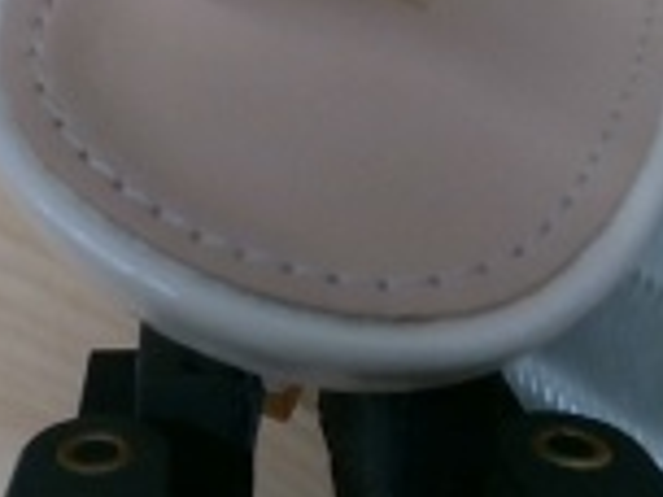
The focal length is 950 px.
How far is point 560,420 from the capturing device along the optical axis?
7.8cm

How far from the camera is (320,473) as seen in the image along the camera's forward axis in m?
0.138

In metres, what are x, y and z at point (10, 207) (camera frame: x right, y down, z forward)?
(-0.051, -0.007, 0.145)

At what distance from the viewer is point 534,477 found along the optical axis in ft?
0.231

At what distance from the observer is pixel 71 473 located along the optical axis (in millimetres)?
67

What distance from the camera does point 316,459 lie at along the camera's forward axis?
0.139m

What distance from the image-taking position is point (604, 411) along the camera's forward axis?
143 millimetres

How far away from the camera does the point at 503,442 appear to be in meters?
0.075

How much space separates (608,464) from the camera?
73mm

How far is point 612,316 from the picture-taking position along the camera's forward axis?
149 mm

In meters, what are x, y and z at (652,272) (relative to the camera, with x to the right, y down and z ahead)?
(0.048, 0.004, 0.152)
